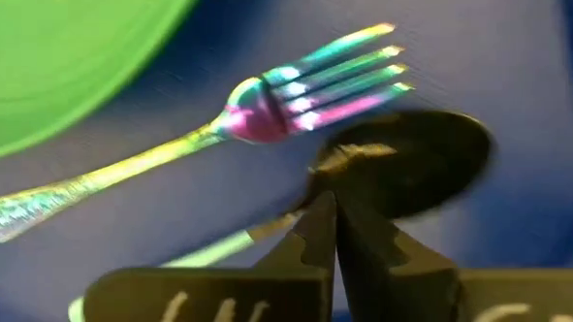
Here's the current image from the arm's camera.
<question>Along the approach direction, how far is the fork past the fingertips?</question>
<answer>approximately 23 mm</answer>
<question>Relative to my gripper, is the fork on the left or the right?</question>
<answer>left</answer>
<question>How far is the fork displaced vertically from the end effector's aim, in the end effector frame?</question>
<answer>up: 31 mm</answer>
